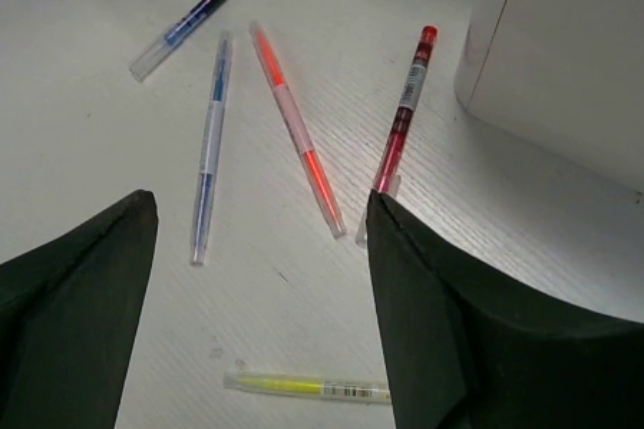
### Tracing a straight line with your finger from the yellow pen at 276,385 toward the red pen at 387,181, do you move left or right? Return JSON.
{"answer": "right"}

### Numbering them 1 and 2 from the left in this photo, which gets number 1, the red pen at 387,181 or the yellow pen at 276,385? Return JSON.
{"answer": "the yellow pen"}

### Relative to the blue pen at 224,49, is the camera's pointing error a rightward one? Return JSON.
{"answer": "yes"}

### If y increases upward from the bottom of the image, is the y of the orange pen at 317,178 minus the y of the blue pen at 224,49 negative or positive? Return JSON.
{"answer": "negative"}

